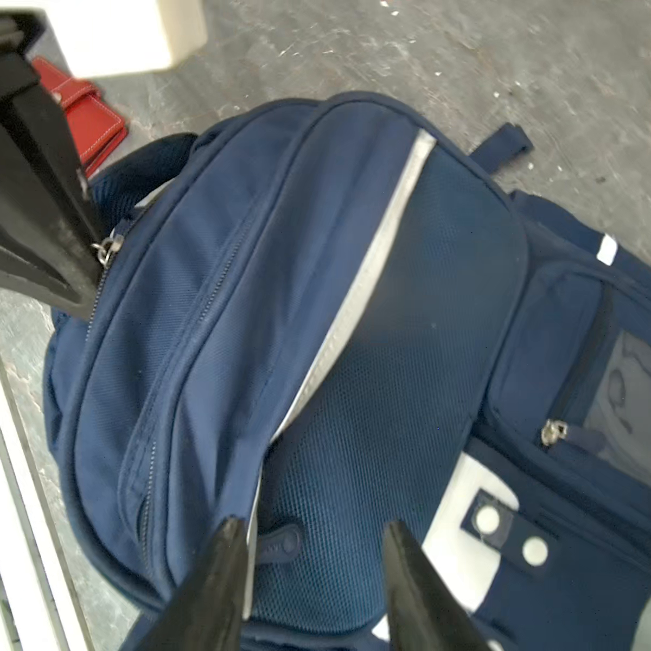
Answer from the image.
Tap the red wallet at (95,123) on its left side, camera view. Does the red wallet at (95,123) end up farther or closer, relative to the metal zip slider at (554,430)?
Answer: closer
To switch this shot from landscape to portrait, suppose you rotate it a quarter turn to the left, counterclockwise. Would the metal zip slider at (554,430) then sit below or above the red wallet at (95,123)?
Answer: above
